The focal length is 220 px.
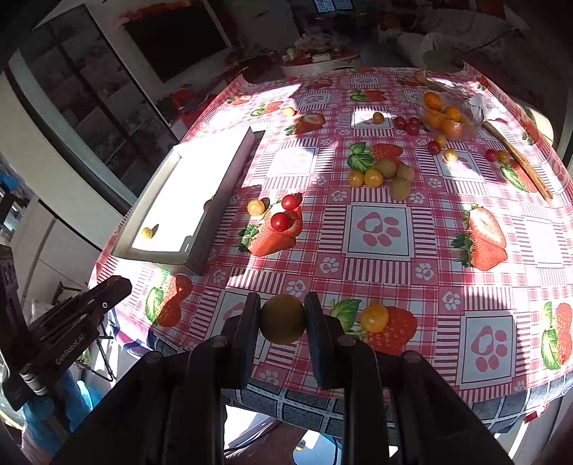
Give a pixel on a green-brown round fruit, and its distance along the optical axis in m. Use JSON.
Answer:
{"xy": [283, 320], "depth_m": 0.108}

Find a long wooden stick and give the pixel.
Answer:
[519, 161]

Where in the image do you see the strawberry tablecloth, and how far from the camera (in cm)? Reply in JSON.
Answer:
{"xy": [380, 265], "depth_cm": 19.6}

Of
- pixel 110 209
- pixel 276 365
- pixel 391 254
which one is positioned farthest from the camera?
pixel 110 209

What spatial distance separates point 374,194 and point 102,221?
1.489 metres

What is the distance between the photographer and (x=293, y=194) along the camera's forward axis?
0.928 ft

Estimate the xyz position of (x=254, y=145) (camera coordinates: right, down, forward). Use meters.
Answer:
(-0.051, -0.189, 0.388)

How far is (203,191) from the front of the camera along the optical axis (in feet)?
1.145

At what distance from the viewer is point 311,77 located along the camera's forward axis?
0.532 metres

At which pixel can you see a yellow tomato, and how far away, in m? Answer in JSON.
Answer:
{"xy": [374, 317], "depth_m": 0.158}

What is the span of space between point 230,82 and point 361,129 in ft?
10.236

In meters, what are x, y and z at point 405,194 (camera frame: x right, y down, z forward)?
(0.137, -0.055, 0.210)

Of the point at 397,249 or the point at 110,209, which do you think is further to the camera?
the point at 110,209

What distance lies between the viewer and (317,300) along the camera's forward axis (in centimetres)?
10.9

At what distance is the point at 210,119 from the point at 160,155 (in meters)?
1.667

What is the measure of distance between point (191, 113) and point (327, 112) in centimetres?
197.4

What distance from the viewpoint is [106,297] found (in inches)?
5.52

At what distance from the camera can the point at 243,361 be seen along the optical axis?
0.232 ft

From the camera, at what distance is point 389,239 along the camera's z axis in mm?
207

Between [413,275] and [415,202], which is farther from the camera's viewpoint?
[415,202]

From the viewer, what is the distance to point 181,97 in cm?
173.1
